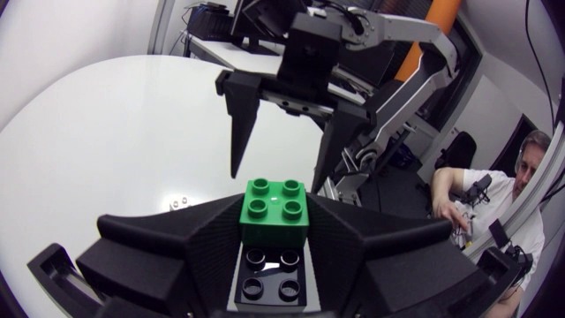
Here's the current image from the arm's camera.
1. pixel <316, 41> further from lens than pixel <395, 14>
No.
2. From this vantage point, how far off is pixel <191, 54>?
Roughly 1171 millimetres.
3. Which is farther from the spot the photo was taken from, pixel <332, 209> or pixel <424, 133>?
Pixel <424, 133> is further away.
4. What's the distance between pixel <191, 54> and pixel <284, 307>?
Just about 1407 millimetres.
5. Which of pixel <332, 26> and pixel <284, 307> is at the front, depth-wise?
Pixel <284, 307>, it seems.
